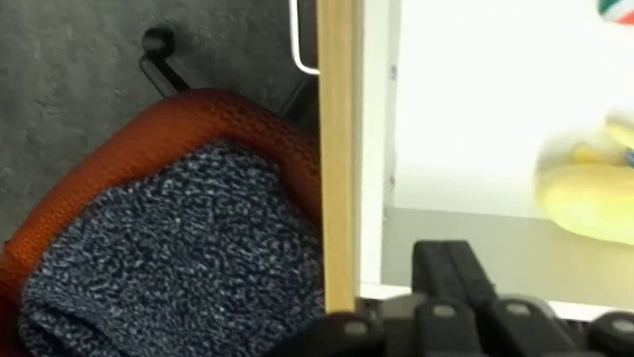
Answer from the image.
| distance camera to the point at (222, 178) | 29.9in. |
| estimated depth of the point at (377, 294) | 17.0in. |
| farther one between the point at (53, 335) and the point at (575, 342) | The point at (53, 335). |
